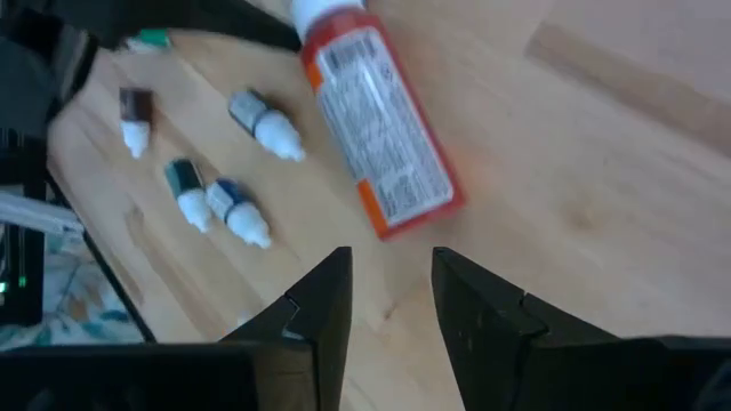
In the image, which direction should the larger dark-red bottle seen at (409, 190) be nudged to increase its distance from the small white-capped bottle seen at (234, 209), left or right?
right

Seen from the camera, is the motion right or left when the hand shifts sideways from where the larger dark-red bottle seen at (409, 190) is to where the small white-capped bottle seen at (234, 209) is?
left

